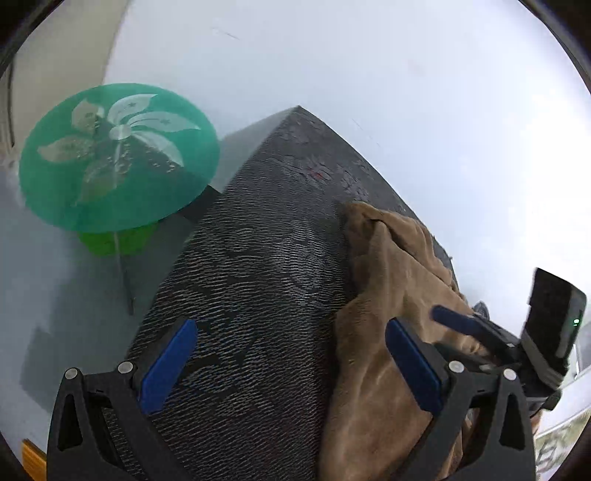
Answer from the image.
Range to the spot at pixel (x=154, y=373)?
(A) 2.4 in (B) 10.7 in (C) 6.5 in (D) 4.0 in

(A) 2.4 in

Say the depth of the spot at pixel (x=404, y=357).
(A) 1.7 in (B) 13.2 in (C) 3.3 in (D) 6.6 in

(C) 3.3 in

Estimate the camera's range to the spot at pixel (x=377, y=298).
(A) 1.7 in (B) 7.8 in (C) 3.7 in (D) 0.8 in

(B) 7.8 in

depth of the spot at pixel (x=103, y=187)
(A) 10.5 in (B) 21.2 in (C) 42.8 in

(A) 10.5 in

